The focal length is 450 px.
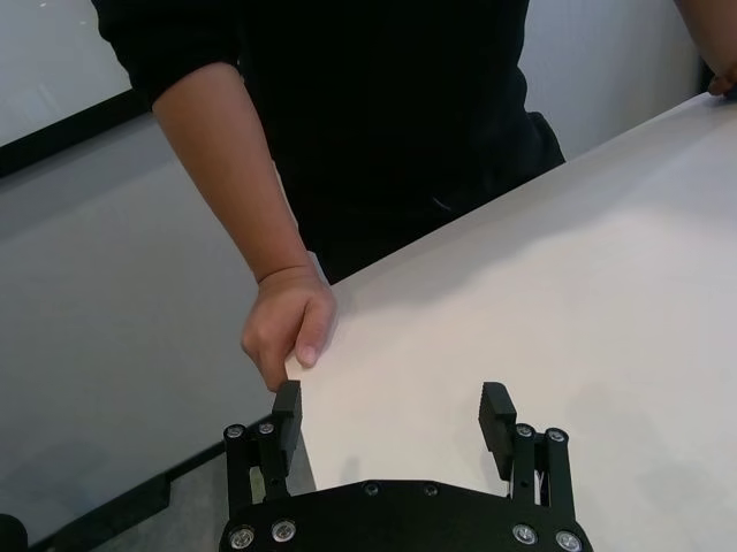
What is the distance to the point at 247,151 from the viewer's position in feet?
1.316

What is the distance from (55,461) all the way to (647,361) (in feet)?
5.234

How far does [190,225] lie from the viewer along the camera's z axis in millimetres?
1175

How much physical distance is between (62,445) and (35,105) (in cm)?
94.3

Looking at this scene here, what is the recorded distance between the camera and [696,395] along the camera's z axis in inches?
8.36

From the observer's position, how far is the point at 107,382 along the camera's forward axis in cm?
127.3

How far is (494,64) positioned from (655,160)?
187 mm

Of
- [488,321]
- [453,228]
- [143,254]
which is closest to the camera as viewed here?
[488,321]

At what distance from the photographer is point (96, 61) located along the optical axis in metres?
0.969

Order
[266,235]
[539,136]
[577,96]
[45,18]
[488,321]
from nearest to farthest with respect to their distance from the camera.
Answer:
[488,321], [266,235], [539,136], [45,18], [577,96]

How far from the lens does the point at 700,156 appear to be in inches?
15.98

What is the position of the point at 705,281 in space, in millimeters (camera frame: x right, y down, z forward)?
(205, 0, 268)

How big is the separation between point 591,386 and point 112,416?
4.683 feet

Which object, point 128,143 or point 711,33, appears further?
point 128,143

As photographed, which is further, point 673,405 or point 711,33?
point 711,33

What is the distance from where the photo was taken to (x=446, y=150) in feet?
1.708

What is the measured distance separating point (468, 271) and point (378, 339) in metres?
0.103

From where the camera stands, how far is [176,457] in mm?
1452

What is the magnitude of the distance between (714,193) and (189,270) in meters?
1.147

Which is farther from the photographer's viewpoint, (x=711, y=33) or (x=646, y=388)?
(x=711, y=33)

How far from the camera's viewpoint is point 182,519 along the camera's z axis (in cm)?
129.5

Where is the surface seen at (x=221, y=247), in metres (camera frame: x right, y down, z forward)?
(-0.384, -0.089, 1.225)

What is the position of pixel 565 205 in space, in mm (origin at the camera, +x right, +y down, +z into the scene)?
(193, -72, 428)
